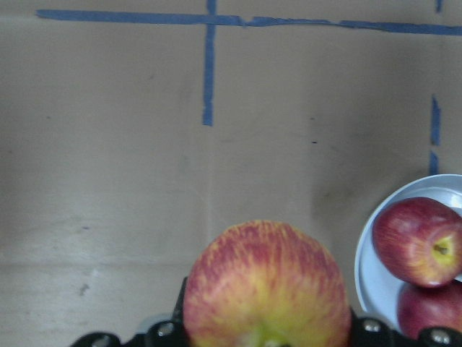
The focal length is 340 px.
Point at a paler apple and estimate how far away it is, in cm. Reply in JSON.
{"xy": [265, 285], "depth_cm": 11.4}
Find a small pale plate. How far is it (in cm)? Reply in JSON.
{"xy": [377, 287], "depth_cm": 34.0}
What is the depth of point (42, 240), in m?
0.324
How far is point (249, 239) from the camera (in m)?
0.129
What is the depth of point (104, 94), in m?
0.322
